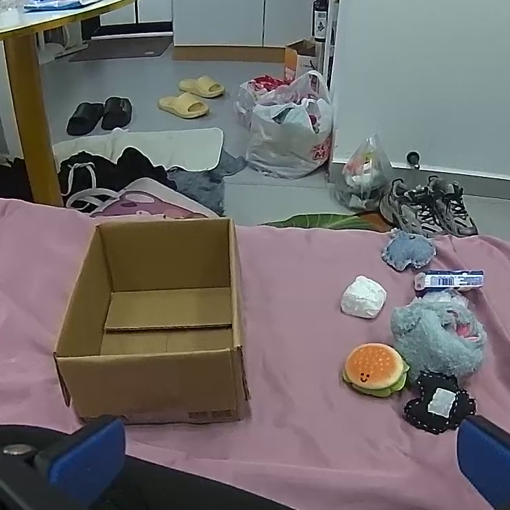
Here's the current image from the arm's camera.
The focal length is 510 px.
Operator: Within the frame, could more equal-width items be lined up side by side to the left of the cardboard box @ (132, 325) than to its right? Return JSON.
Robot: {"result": "no"}
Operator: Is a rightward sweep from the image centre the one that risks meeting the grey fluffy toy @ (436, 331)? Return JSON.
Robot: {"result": "yes"}
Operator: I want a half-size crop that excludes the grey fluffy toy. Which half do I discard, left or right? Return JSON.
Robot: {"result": "right"}
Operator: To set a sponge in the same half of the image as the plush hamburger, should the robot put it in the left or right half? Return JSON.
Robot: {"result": "right"}
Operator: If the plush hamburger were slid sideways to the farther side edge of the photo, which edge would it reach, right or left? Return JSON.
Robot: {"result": "left"}
